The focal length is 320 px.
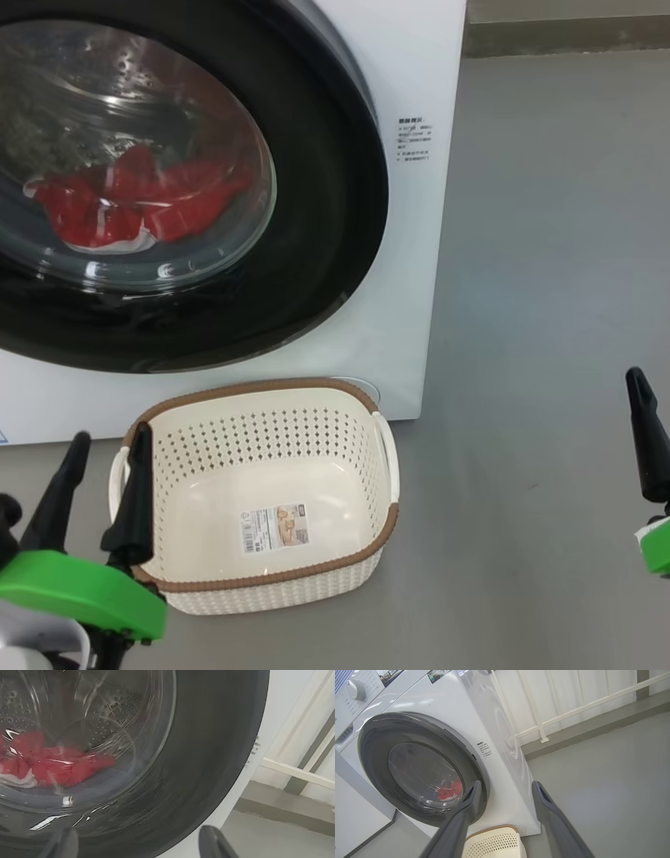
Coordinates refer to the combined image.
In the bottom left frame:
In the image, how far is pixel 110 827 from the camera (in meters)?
0.399

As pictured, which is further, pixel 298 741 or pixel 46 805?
pixel 298 741

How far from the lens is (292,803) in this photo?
1.541 metres

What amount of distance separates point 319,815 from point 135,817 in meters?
1.384

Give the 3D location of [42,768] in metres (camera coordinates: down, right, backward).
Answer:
(0.006, -0.175, -0.429)

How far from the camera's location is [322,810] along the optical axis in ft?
5.266

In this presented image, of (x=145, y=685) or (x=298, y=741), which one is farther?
(x=298, y=741)

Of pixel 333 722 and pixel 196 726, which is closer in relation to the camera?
pixel 196 726

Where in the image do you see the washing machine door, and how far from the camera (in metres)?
[227, 720], 0.350 metres

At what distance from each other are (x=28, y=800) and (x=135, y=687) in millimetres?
206

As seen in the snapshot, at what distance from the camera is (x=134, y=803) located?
15.71 inches

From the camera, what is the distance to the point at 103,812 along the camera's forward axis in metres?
0.405

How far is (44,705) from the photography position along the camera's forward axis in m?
0.414

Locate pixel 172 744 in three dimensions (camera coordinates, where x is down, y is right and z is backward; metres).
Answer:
(-0.023, 0.006, -0.373)

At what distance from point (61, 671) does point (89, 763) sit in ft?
0.417

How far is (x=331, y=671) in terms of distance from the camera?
4.498 feet

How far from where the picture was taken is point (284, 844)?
126.1 centimetres

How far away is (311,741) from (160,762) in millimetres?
1344
